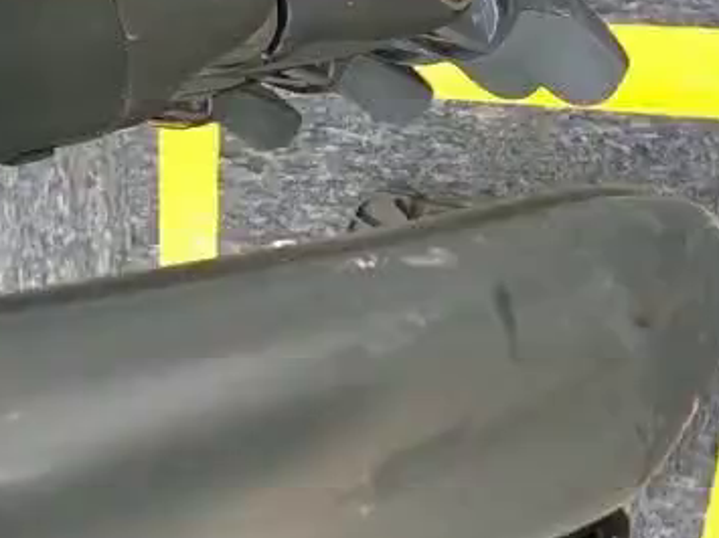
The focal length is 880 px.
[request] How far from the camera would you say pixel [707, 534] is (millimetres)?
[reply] 651 mm
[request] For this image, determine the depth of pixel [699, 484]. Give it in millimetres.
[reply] 647 mm
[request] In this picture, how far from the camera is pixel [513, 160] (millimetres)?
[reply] 667 mm
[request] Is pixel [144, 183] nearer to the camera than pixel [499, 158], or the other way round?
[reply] Pixel [499, 158]
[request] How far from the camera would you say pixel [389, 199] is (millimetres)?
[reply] 705 mm
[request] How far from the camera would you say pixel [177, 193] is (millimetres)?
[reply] 788 mm
